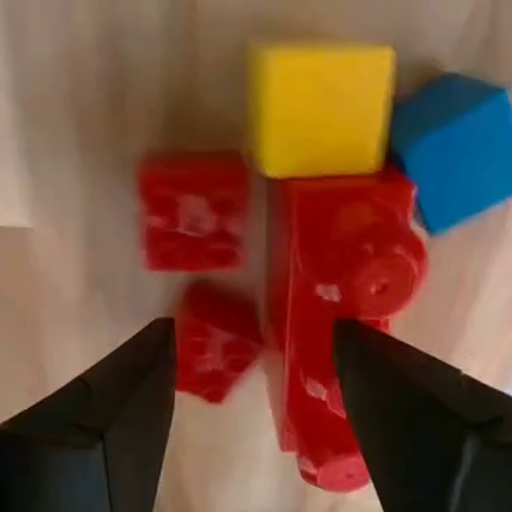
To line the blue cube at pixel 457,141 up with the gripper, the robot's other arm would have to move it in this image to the left.
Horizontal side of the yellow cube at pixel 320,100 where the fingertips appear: left
